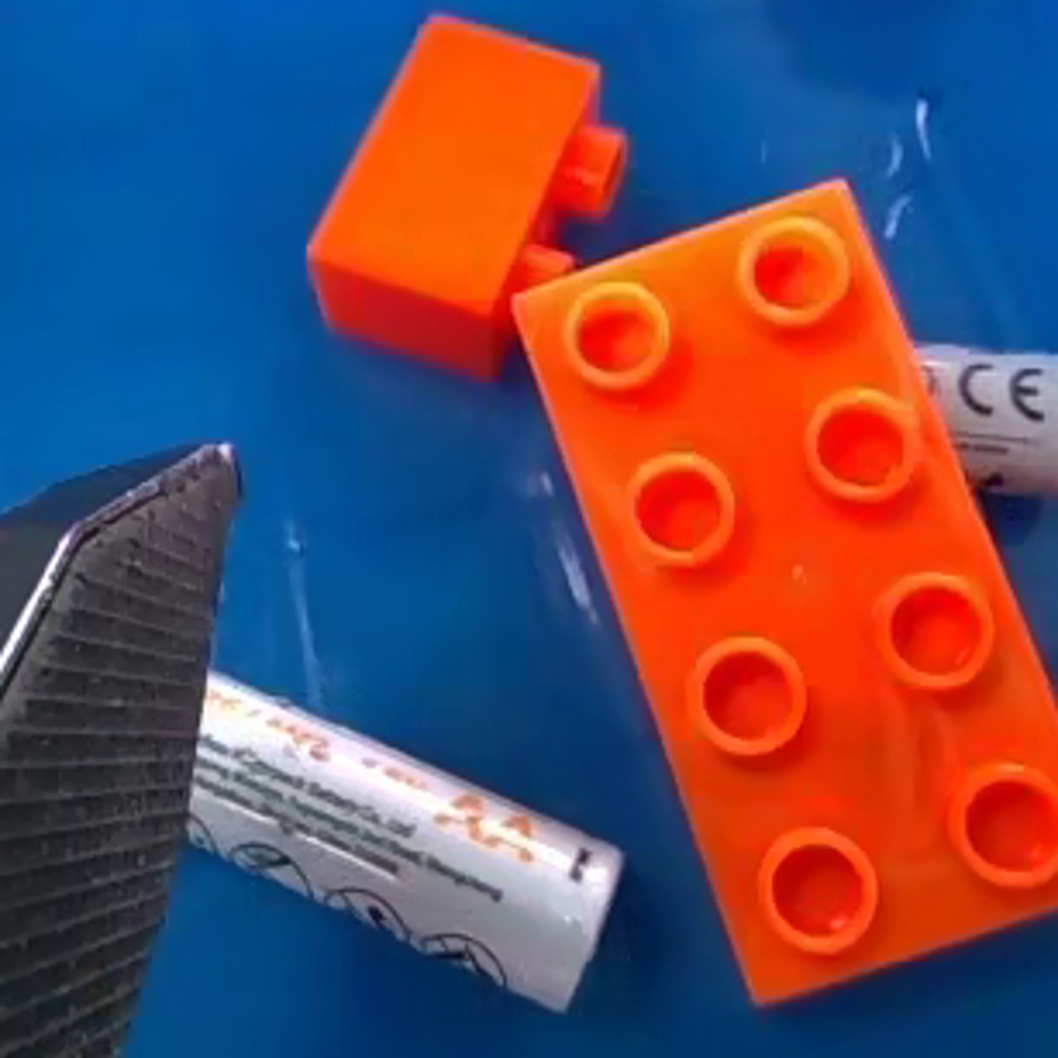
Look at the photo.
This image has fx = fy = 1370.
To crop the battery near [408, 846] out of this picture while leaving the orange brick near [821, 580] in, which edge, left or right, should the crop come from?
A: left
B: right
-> A
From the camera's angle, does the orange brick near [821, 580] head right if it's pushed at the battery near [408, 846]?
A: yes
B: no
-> B
